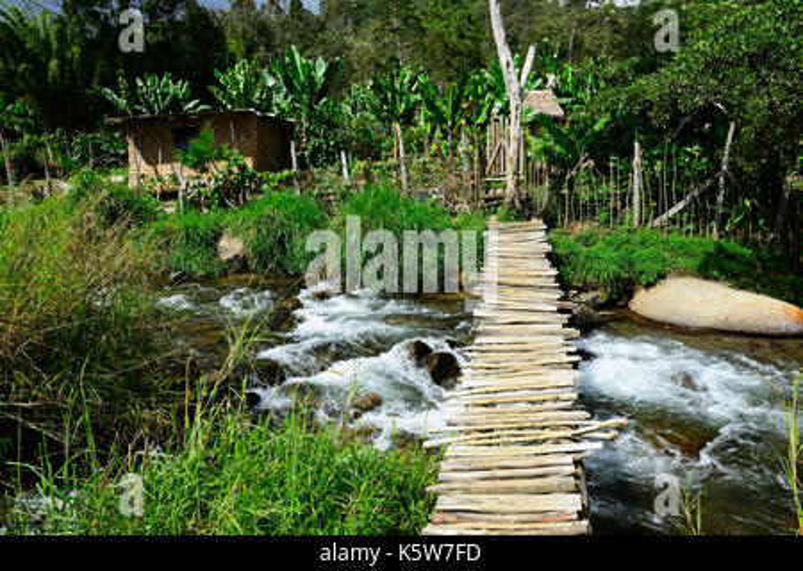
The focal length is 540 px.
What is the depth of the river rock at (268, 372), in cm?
545.9
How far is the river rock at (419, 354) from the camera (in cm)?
561.7
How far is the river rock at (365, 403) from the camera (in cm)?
461.3
